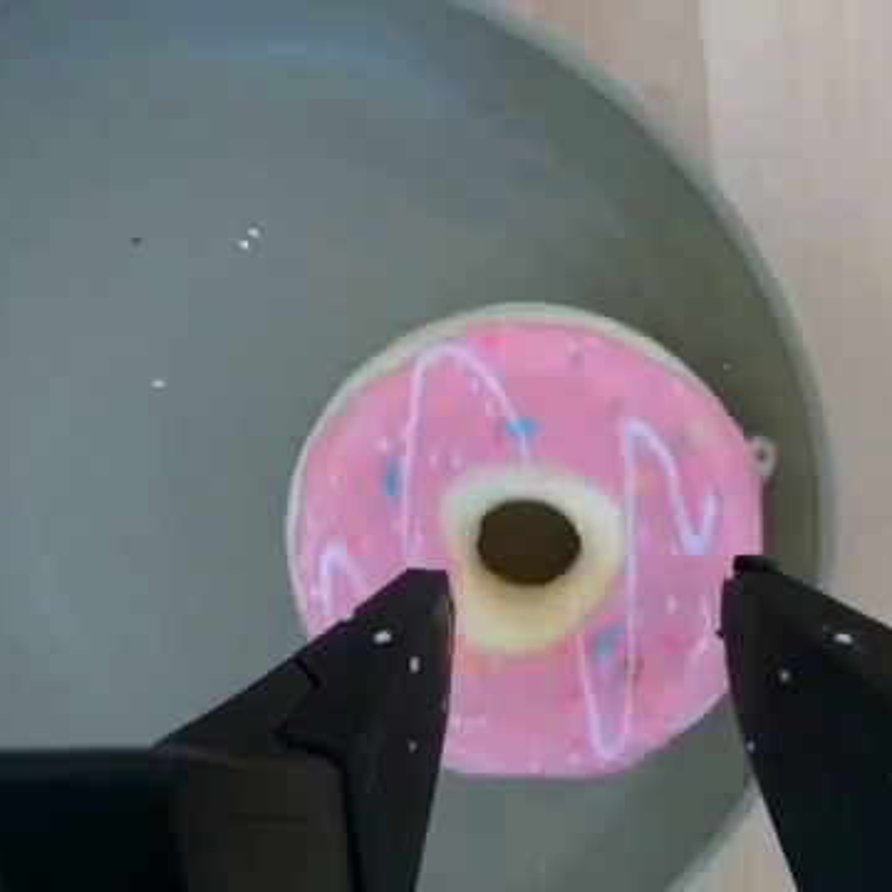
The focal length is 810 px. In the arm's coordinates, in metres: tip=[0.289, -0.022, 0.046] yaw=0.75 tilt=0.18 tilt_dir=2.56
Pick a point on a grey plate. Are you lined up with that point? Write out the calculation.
Grey plate: at (11, 372)
Spot straight below the gripper: (576, 538)
Error right in the picture ≈ -0.108 m
Error up in the picture ≈ 0.024 m
Picture right, in the arm's axes = (cos(yaw), sin(yaw)) = (cos(0.75), sin(0.75)) = (0.732, 0.682)
Picture up, in the arm's axes = (-sin(yaw), cos(yaw)) = (-0.682, 0.732)
Move = error right × picture right + error up × picture up = -0.108 × (0.732, 0.682) + 0.024 × (-0.682, 0.732) = (-0.095, -0.056) m
Goal = tip + move = (0.289, -0.022) + (-0.095, -0.056) = (0.194, -0.078) m
Distance to move = √((-0.095)² + (-0.056)²) = 0.110 m
Lined up (within 0.02 m)? 0.110 ≥ 0.02, so no
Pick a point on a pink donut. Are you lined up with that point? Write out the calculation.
Pink donut: at (526, 538)
Spot straight below the gripper: (576, 538)
Error right in the picture ≈ -0.008 m
Error up in the picture ≈ -0.002 m
Picture right, in the arm's axes = (cos(yaw), sin(yaw)) = (cos(0.75), sin(0.75)) = (0.732, 0.682)
Picture up, in the arm's axes = (-sin(yaw), cos(yaw)) = (-0.682, 0.732)
Move = error right × picture right + error up × picture up = -0.008 × (0.732, 0.682) + (-0.002) × (-0.682, 0.732) = (-0.004, -0.007) m
Goal = tip + move = (0.289, -0.022) + (-0.004, -0.007) = (0.285, -0.029) m
Distance to move = √((-0.004)² + (-0.007)²) = 0.008 m
Lined up (within 0.02 m)? 0.008 < 0.02, so yes
